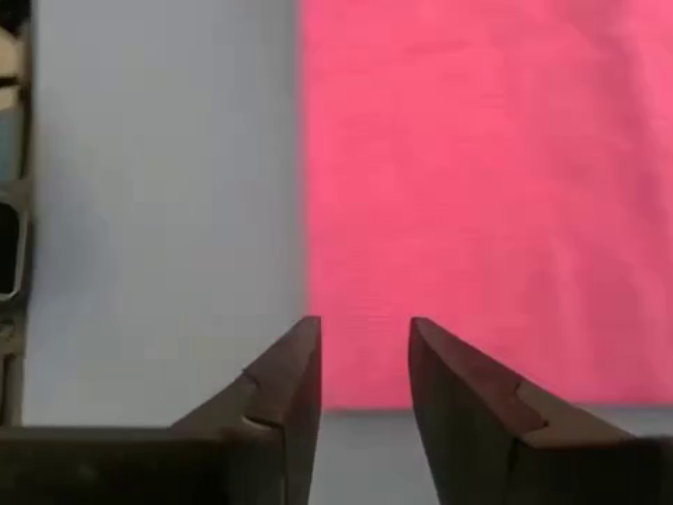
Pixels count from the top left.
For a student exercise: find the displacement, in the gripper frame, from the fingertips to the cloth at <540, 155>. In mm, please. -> right 62; up 33; forward 62
